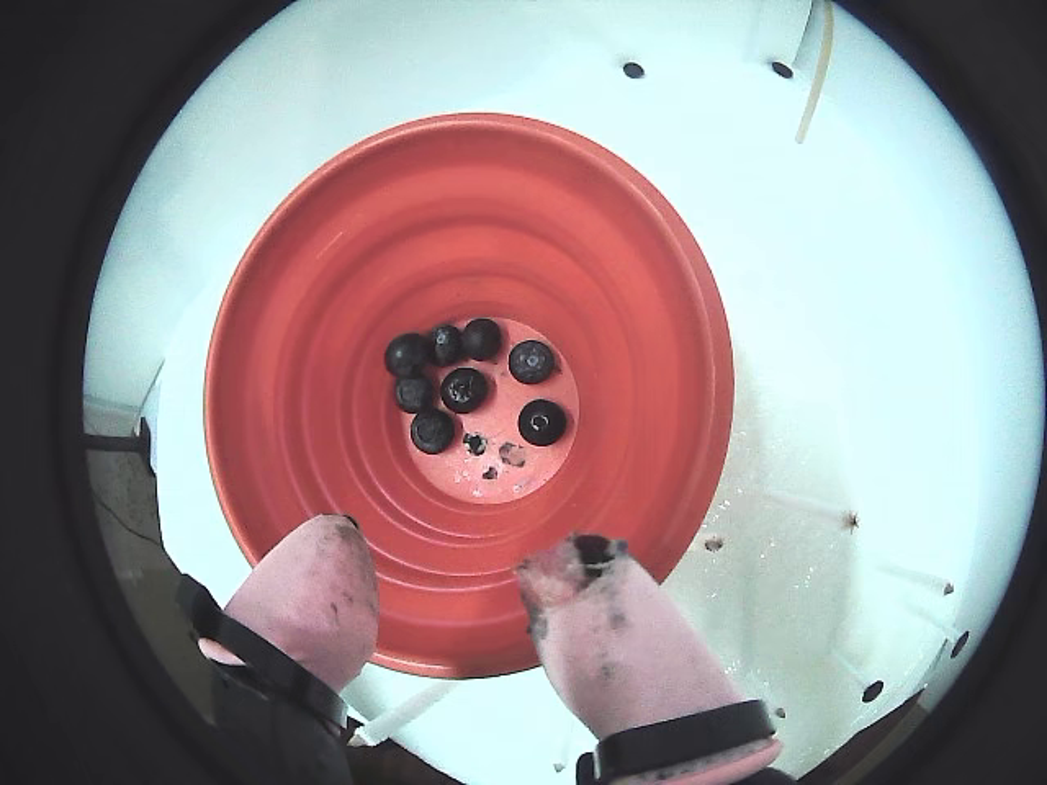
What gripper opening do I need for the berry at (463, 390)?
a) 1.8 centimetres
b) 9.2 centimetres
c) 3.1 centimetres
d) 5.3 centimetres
a

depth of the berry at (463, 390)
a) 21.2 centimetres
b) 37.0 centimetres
a

